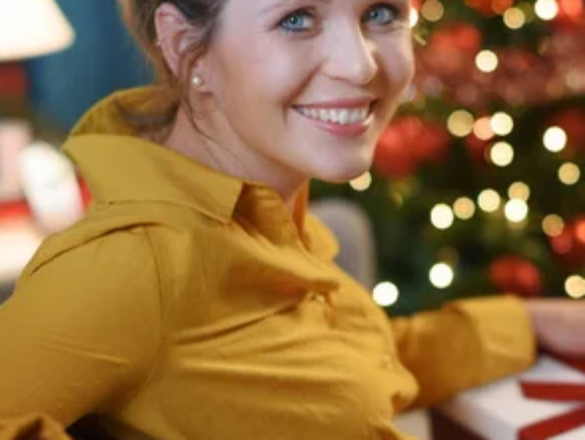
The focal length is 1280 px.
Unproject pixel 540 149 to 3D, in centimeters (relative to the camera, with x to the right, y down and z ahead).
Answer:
(51, -15, 261)

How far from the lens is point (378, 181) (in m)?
2.48

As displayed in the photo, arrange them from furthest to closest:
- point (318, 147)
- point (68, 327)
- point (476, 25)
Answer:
1. point (476, 25)
2. point (318, 147)
3. point (68, 327)

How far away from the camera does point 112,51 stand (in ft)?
9.99

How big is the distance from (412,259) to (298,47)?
1452 mm

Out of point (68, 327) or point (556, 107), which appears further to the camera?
point (556, 107)

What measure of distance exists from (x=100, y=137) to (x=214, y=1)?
5.9 inches

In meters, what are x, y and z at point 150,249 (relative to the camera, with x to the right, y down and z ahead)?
(-0.10, 0.02, 0.96)

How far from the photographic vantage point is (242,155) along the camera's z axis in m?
1.12

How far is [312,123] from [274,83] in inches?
1.9

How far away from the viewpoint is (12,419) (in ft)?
2.77

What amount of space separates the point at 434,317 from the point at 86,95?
5.83 feet

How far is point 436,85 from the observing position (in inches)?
95.7

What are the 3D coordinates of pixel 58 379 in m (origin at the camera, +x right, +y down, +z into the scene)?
(-0.16, 0.11, 0.87)

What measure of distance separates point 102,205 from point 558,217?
178cm

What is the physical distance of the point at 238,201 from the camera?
110 centimetres

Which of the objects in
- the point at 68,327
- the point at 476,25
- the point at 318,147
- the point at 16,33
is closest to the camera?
the point at 68,327

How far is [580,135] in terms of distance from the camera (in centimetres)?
262

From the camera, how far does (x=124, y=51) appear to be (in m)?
3.03

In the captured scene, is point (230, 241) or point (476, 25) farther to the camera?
point (476, 25)

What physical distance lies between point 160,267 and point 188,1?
250 millimetres

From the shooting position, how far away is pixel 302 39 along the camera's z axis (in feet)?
3.42

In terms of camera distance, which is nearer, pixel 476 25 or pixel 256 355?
pixel 256 355
